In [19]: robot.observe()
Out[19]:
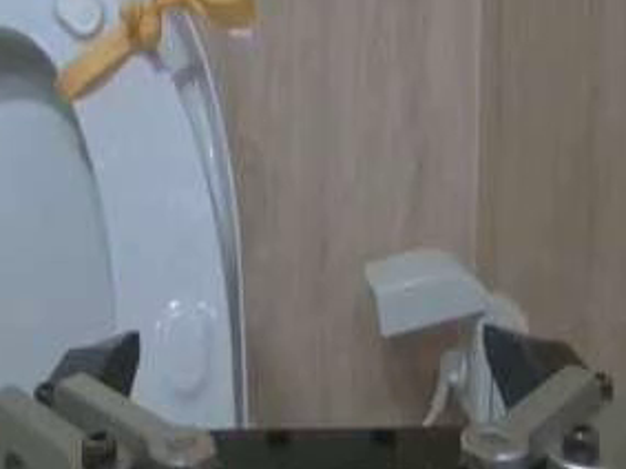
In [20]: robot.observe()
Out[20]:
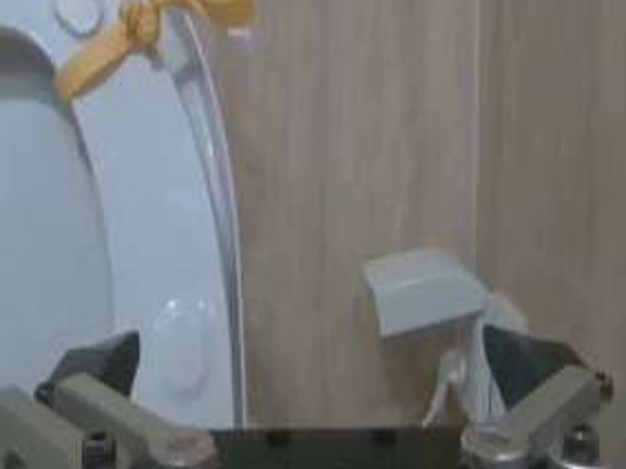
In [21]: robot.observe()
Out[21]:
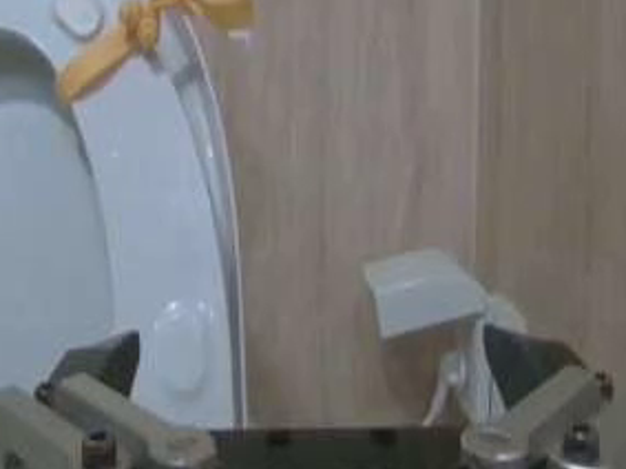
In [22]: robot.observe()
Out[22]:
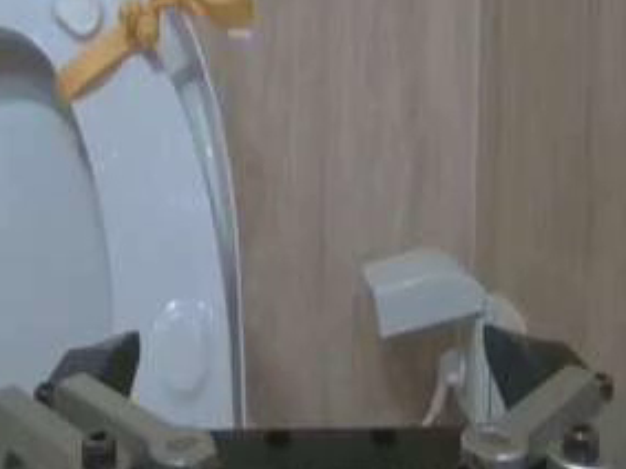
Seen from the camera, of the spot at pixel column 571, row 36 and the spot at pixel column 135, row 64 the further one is the spot at pixel column 571, row 36.
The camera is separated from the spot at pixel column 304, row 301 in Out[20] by 85 cm.
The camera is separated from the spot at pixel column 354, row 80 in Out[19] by 82 cm.
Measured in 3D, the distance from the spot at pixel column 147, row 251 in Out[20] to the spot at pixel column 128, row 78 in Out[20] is 9 cm.
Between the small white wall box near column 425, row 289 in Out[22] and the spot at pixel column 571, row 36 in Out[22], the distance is 23 cm.
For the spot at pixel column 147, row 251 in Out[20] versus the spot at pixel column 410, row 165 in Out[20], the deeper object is the spot at pixel column 410, row 165 in Out[20].
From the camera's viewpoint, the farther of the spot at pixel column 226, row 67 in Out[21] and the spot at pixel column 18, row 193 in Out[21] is the spot at pixel column 226, row 67 in Out[21].
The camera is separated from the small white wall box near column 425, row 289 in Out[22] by 73 cm.
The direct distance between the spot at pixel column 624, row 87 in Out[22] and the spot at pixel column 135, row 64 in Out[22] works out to 37 cm.
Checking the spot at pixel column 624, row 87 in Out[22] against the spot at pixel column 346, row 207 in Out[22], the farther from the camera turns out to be the spot at pixel column 346, row 207 in Out[22].
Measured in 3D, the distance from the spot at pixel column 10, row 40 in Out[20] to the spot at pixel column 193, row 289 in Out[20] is 20 cm.
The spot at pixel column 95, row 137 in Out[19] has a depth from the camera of 49 cm.
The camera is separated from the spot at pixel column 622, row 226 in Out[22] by 55 cm.
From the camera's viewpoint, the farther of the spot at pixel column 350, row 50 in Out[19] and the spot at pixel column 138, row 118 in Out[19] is the spot at pixel column 350, row 50 in Out[19].
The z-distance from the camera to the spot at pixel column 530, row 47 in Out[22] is 70 cm.
